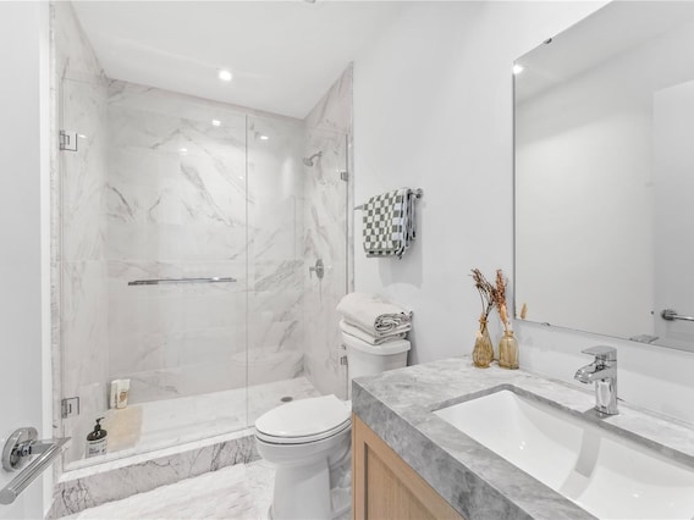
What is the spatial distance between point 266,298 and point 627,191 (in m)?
2.29

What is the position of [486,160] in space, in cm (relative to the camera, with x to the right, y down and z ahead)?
(51, -36, 119)

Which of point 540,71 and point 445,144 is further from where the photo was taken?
point 445,144

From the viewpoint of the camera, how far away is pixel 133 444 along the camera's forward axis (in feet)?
6.11

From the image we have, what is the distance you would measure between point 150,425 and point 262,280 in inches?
45.7

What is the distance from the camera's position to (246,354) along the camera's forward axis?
8.40 ft

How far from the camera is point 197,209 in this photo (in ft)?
8.11

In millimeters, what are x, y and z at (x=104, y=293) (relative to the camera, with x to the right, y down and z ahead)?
(-1617, 224, 2239)

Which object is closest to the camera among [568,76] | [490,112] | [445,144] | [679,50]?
[679,50]

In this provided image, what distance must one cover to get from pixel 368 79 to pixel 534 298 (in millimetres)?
1598

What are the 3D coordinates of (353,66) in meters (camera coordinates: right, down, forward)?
(0.05, -1.26, 2.15)

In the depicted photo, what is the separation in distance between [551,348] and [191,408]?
229cm

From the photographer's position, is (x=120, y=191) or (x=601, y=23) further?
(x=120, y=191)

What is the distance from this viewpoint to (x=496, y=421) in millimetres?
896

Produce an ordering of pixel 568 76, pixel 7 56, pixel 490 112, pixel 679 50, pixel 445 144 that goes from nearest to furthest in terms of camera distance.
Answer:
pixel 7 56, pixel 679 50, pixel 568 76, pixel 490 112, pixel 445 144

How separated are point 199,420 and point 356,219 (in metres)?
1.65

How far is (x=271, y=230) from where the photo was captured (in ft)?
8.54

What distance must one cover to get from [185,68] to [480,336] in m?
2.48

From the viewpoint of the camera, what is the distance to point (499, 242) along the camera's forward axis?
3.74ft

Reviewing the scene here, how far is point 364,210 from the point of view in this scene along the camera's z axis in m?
1.85

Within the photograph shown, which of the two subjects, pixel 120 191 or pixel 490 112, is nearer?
pixel 490 112

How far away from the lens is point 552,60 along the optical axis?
979mm

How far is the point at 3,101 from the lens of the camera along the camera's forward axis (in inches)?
19.3
